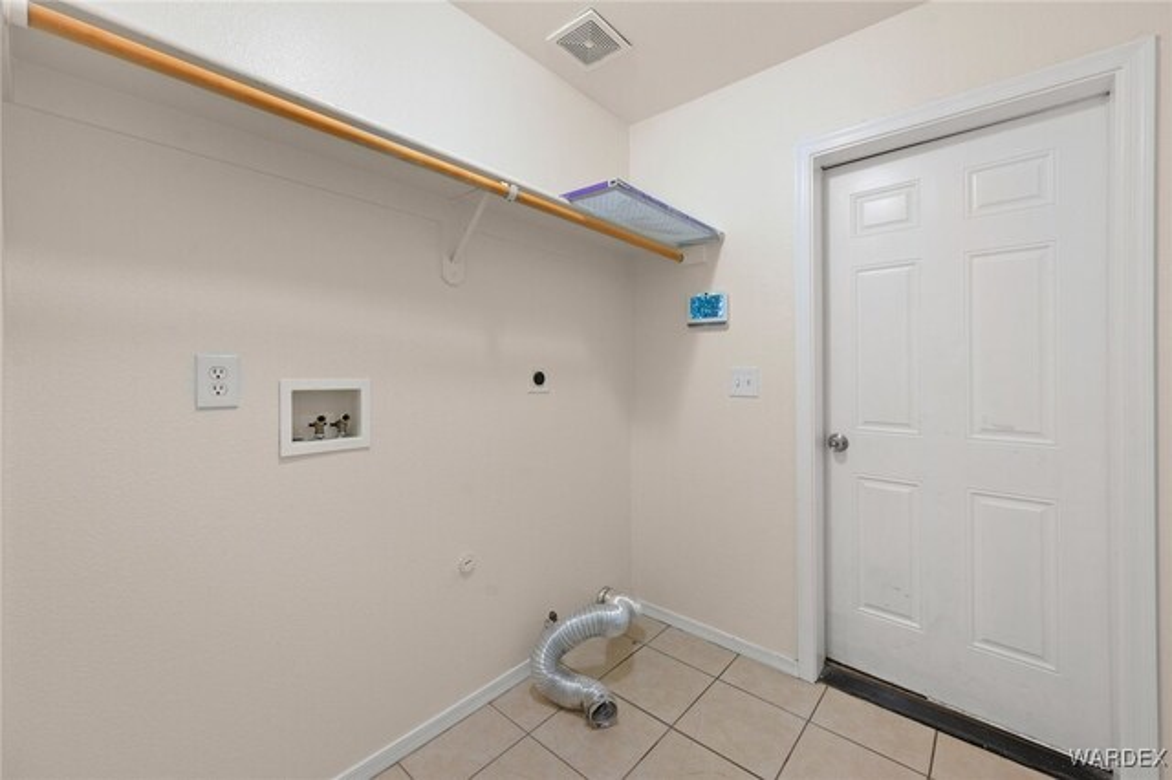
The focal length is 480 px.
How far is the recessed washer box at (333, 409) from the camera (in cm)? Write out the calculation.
Opposite edges: (278, 418), (370, 418)
Real span ≈ 25.7 cm
Apparent span = 370 − 278 = 92 px
Distance = focal length × real span / apparent span = 480 × 25.7 / 92 = 134.1 cm
